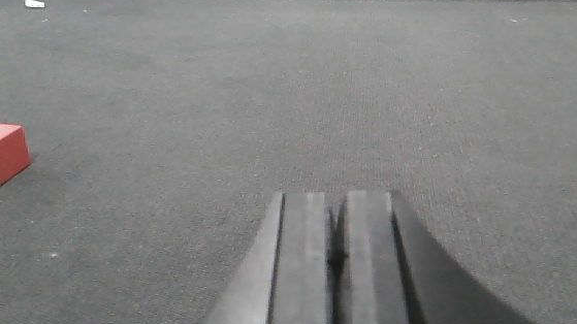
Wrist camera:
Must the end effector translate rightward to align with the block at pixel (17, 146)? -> nope
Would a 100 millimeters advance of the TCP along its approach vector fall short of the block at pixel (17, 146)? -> yep
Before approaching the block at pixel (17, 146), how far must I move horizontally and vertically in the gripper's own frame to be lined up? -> left by 245 millimeters, then down by 119 millimeters
